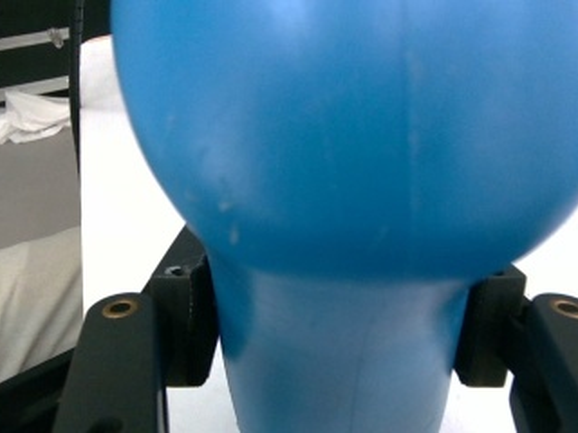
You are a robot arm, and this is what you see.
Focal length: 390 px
Which of point 103,159 and the bottle at pixel 353,181 is at the front, depth-wise? -> The bottle at pixel 353,181
How far does the camera sit from point 430,347? Roughly is fine. Don't use digits. -> Three inches
Estimate how far point 9,60 lies from the bottle at pixel 353,181 in the physical scene. Roughly is fine. Don't use digits. -> Seventy-eight inches
Distance of point 289,381 from the lens? Roughly is fine. Don't use digits. -> Three inches
need distance point 76,112 to point 18,98
Roughly is fine. Don't use digits. -> Sixty-one inches
Work out whether point 76,112 or point 18,98 is the more distant one. -> Point 18,98
What distance separates point 49,46 from the camera? Roughly is fine. Don't use digits. -> Sixty-one inches
Please tell me the depth of point 9,60 as seen from the camera. Roughly is fine. Don't use digits. -> Sixty-one inches
